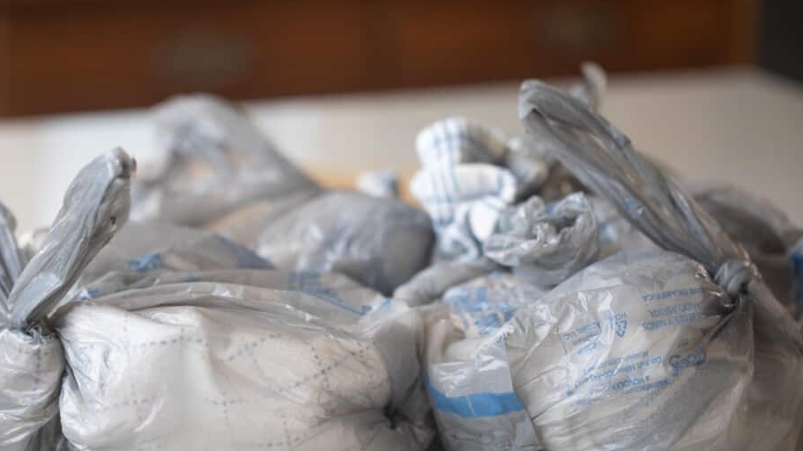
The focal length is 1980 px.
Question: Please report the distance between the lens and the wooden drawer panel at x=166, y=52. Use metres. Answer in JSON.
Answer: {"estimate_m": 2.110}

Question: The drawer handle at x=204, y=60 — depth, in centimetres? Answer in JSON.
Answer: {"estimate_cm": 213.2}

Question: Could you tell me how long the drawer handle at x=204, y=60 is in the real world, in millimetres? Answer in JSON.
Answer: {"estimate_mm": 110}

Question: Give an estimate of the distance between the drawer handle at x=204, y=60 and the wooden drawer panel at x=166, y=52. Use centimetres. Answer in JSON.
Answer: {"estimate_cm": 4.6}

